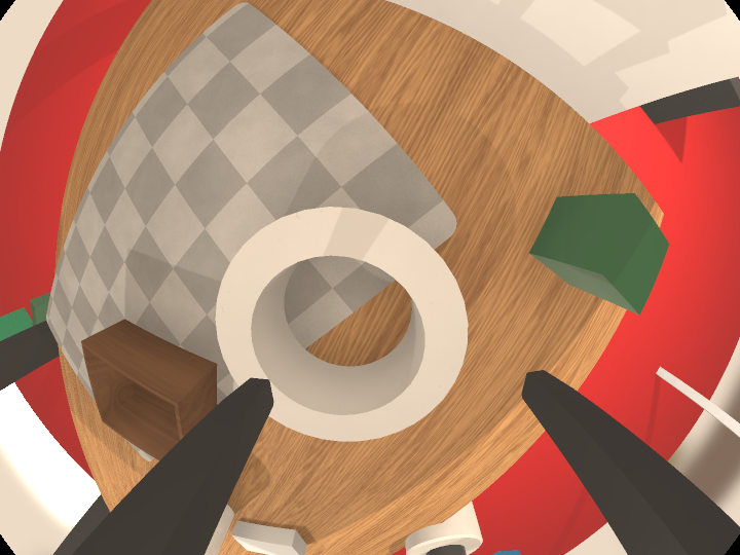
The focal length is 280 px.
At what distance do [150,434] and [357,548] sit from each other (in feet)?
0.902

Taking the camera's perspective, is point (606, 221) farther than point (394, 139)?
No

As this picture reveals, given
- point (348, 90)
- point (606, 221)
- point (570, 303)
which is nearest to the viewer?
point (606, 221)

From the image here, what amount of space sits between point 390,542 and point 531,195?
378 millimetres

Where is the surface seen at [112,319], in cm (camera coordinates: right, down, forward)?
(-22.7, 3.7, 17.1)

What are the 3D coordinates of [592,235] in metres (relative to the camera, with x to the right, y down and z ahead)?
(0.105, -0.020, 0.102)

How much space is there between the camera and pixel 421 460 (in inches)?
7.47

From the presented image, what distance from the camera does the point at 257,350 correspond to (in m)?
0.120

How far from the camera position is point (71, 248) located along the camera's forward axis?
15.9 centimetres

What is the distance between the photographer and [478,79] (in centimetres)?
13.2

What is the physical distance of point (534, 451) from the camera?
1253 millimetres

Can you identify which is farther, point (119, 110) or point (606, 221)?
point (119, 110)

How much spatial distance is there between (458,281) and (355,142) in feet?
0.323

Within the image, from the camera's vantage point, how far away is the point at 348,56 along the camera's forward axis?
13.1 centimetres

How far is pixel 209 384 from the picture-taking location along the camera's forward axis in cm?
16.4

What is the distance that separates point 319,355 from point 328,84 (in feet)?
0.540

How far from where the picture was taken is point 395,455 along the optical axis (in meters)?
0.189

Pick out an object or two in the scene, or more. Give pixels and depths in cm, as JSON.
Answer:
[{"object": "block", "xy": [603, 247], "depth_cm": 9.2}, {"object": "bin", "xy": [156, 374], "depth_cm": 13.5}]
